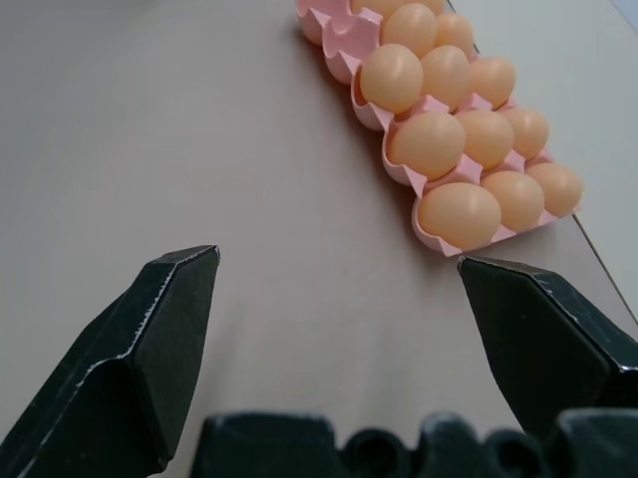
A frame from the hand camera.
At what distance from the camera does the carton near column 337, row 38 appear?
approx. 27.4cm

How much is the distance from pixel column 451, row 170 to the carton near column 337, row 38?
approx. 12.6cm

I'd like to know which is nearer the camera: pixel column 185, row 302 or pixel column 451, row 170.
pixel column 185, row 302

